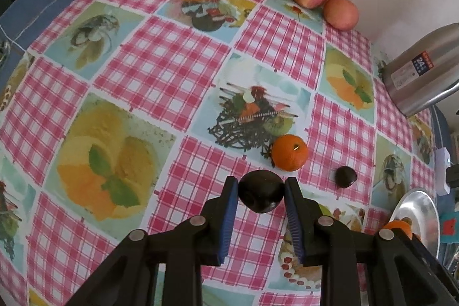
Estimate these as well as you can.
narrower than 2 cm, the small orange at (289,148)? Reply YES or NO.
NO
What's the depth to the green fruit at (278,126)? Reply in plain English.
The camera depth at the green fruit at (278,126) is 22.7 cm.
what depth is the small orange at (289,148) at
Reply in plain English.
The distance from the camera to the small orange at (289,148) is 19.0 cm.
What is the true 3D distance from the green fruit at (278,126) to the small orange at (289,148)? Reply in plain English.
The estimated distance from the small orange at (289,148) to the green fruit at (278,126) is 4.4 cm.
